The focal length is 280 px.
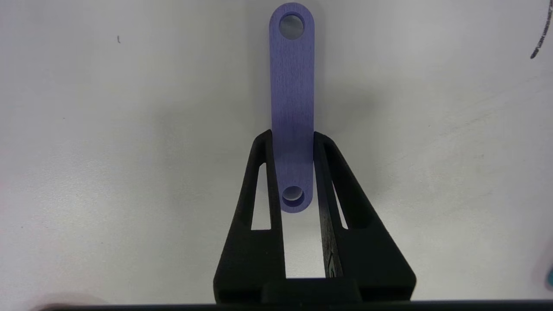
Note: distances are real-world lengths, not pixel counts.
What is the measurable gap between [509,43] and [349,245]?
0.414 feet

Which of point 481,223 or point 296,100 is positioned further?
point 481,223

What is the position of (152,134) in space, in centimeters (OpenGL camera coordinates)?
(-5.5, 0.8, -12.5)

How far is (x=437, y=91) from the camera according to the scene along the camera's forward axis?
0.424 ft

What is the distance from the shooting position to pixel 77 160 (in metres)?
0.126

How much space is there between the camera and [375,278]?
0.212 ft

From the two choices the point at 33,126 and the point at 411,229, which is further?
the point at 411,229

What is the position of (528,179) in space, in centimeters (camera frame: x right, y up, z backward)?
(13.3, -1.4, -14.4)

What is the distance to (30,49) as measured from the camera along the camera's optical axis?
0.373 ft

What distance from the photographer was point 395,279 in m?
0.064

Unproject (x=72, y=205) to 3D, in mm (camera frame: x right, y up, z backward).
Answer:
(-95, -25, -131)

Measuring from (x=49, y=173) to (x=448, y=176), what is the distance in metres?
0.192

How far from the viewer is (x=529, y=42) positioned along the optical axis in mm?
127

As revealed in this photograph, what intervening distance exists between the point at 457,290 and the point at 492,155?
80 millimetres

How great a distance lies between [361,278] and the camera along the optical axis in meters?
0.065

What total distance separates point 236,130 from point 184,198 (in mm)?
42

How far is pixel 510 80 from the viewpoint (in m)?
0.130

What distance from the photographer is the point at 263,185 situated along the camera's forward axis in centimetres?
13.5

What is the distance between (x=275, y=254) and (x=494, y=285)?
0.161m

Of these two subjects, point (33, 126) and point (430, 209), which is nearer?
point (33, 126)

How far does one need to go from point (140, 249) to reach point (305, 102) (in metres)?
0.108
